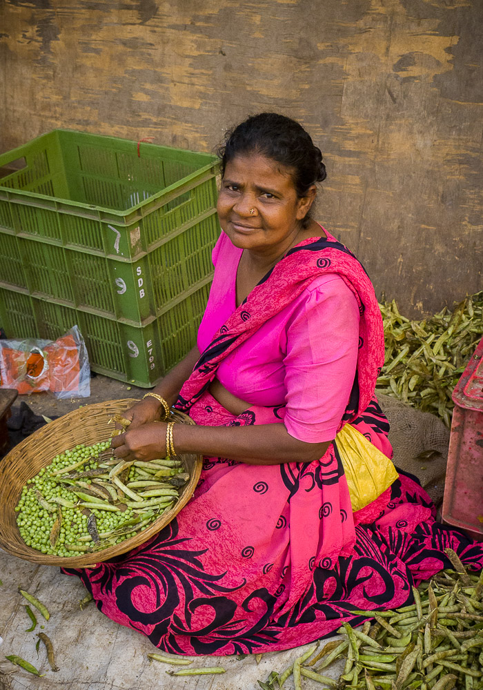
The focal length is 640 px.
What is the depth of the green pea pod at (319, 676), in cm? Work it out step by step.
Edge pixels: (300, 670), (338, 685)
Actual size ≈ 14.4 cm
Size in the image = √((338 − 300)² + (685 − 670)²) = 41 px
Distance = focal length × actual size ÷ size in the image = 640 × 14.4 ÷ 41 = 224.8 cm
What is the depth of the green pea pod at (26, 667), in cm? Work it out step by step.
Edge pixels: (6, 655), (42, 675)
Actual size ≈ 15.2 cm
Size in the image = √((42 − 6)² + (675 − 655)²) = 41 px
Distance = focal length × actual size ÷ size in the image = 640 × 15.2 ÷ 41 = 237.3 cm
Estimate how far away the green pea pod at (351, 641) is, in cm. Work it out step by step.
Edge pixels: (346, 622), (357, 660)
Actual size ≈ 14.1 cm
Size in the image = √((357 − 346)² + (660 − 622)²) = 40 px
Distance = focal length × actual size ÷ size in the image = 640 × 14.1 ÷ 40 = 225.6 cm
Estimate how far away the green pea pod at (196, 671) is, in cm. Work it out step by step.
Edge pixels: (168, 672), (225, 669)
Actual size ≈ 20.7 cm
Size in the image = √((225 − 168)² + (672 − 669)²) = 57 px
Distance = focal length × actual size ÷ size in the image = 640 × 20.7 ÷ 57 = 232.4 cm
